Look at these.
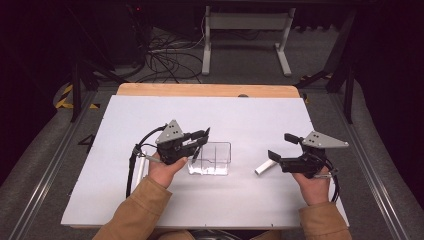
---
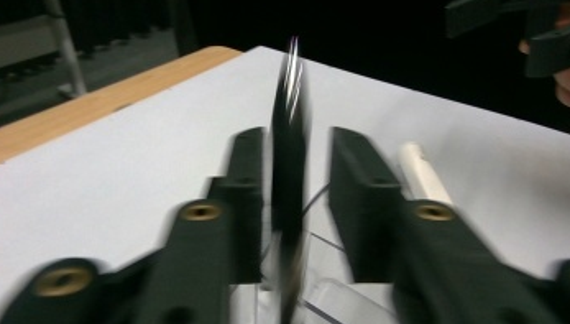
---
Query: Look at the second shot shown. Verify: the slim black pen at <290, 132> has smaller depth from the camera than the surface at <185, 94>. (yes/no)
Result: Yes
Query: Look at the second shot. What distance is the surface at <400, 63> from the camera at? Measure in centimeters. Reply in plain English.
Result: The distance between the lens and the surface at <400, 63> is 84.5 cm.
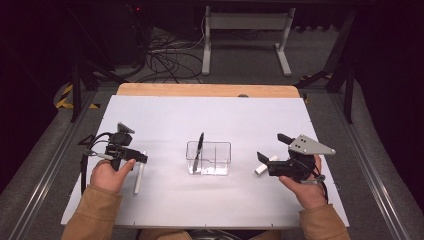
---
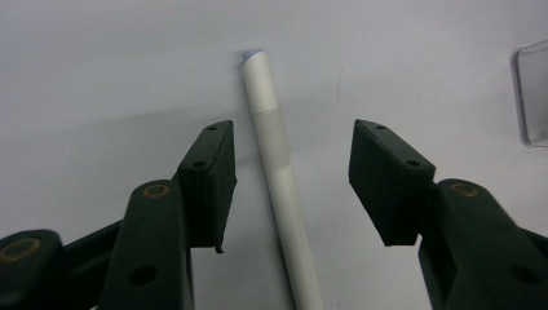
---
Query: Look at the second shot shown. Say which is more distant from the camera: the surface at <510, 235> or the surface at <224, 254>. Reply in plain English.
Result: Looking at the surface at <510, 235> and the surface at <224, 254>, the one further back is the surface at <510, 235>.
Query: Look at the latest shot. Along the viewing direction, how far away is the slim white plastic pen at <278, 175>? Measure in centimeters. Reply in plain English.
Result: The slim white plastic pen at <278, 175> sits 13.1 cm from the camera.
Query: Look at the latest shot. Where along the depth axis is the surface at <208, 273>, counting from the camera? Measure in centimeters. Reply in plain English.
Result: The range from the camera to the surface at <208, 273> is 13.3 cm.
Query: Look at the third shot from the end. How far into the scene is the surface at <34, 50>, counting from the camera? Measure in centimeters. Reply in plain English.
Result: In camera coordinates, the surface at <34, 50> has a depth of 154.5 cm.
